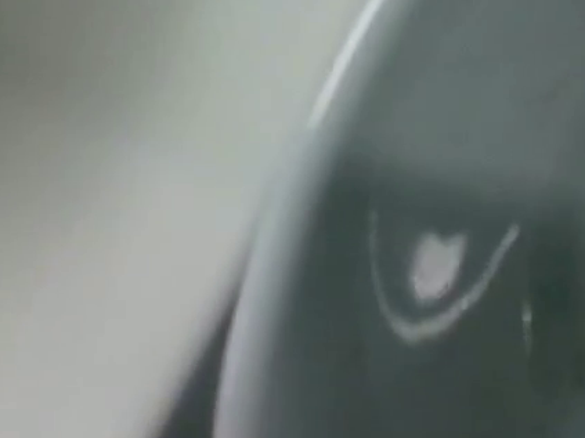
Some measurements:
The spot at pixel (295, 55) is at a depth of 11 cm.
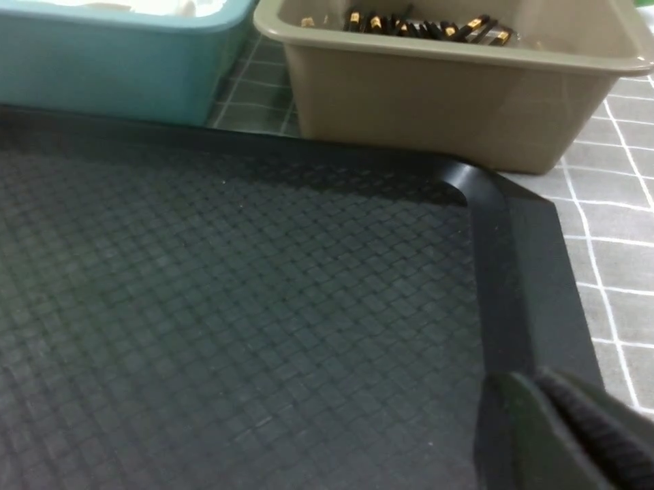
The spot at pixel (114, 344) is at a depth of 28 cm.
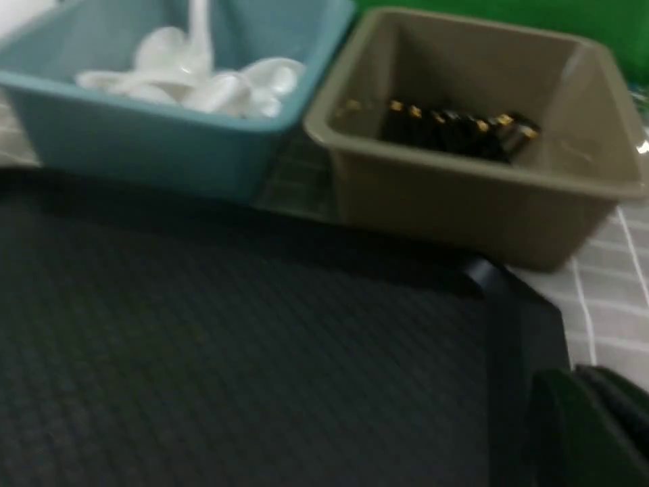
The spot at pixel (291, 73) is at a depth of 59 cm.
